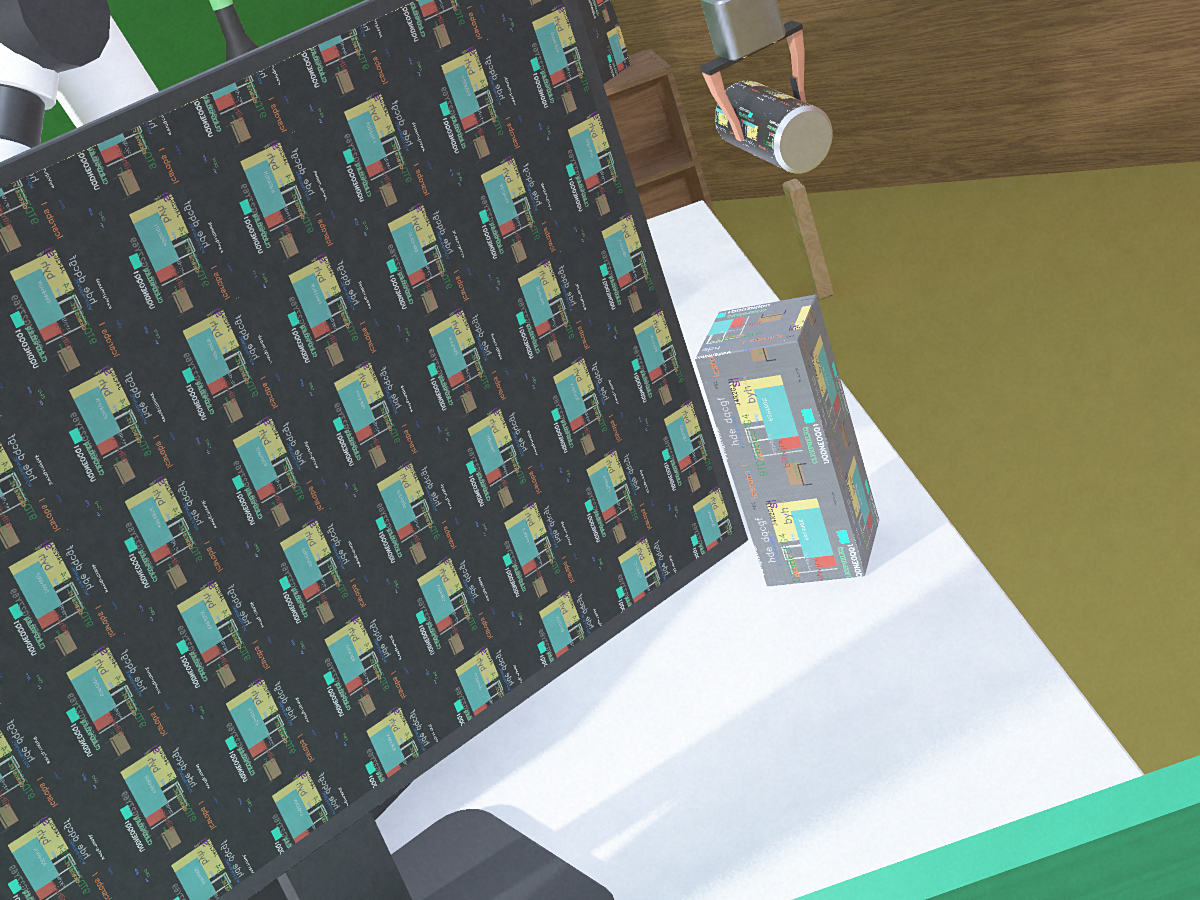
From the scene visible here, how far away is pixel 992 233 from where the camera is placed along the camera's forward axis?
345.0cm

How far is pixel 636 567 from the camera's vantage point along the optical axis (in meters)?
0.960

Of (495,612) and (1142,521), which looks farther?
(1142,521)

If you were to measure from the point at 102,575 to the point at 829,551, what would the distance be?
1.723ft

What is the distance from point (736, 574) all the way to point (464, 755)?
0.778ft

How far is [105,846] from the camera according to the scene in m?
0.794

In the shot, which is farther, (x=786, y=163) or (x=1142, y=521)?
(x=1142, y=521)

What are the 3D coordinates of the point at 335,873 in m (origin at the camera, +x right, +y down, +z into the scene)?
(-0.142, 0.227, 0.886)

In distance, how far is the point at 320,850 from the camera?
0.878 metres

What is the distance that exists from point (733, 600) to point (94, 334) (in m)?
0.540

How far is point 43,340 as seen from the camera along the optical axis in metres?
0.735

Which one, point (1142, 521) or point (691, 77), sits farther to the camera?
point (691, 77)

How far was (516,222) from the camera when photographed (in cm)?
87.0

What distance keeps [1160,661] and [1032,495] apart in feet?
1.573

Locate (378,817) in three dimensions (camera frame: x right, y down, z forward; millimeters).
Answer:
(-141, 234, 1056)

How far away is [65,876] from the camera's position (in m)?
0.785

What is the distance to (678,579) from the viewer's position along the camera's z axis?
0.981m
